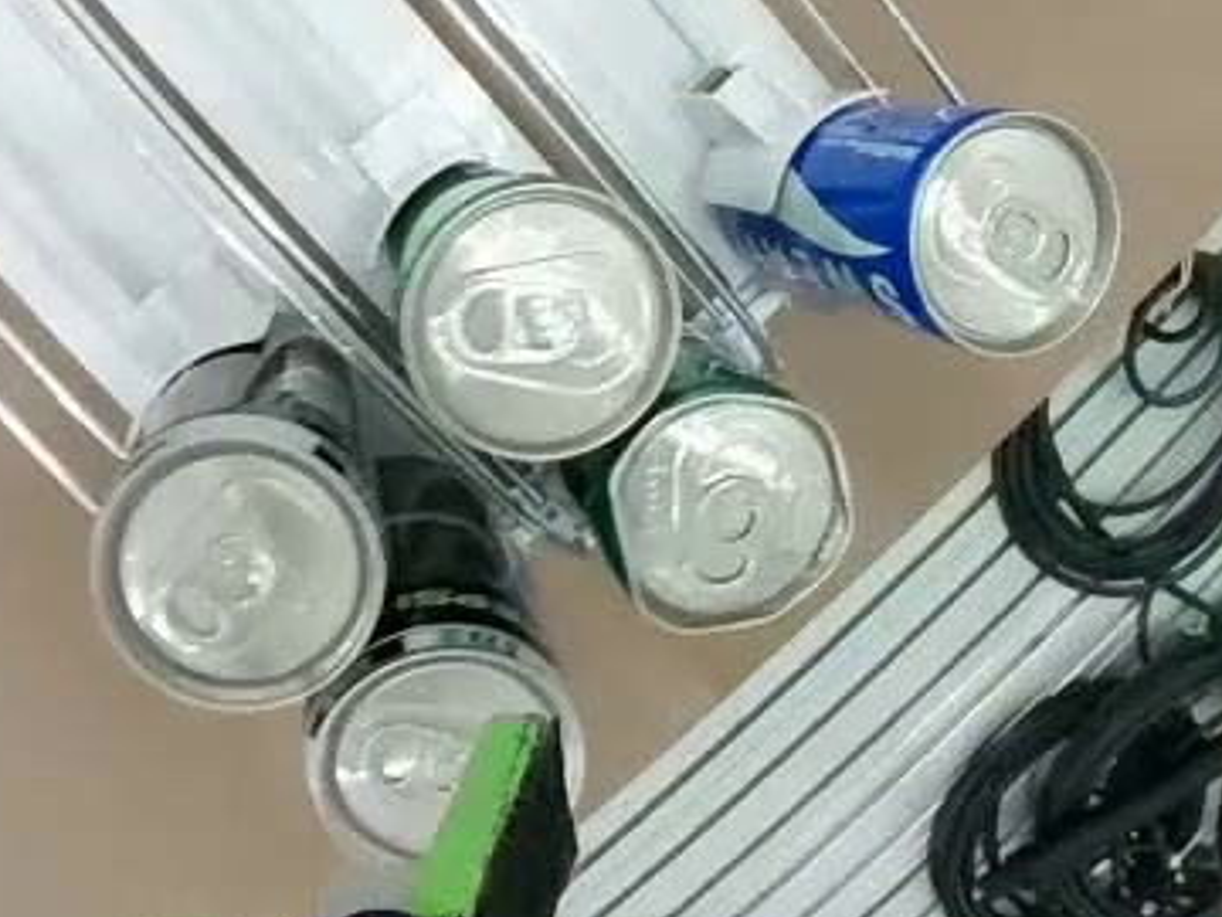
**Can I get the width of the green can at column 721, row 504? No need to be exact. Write numbers in words.**
five centimetres

**how far away is the green can at column 721, row 504 from the camera in this shot
No need to be exact. Write numbers in words.**
twenty-four centimetres

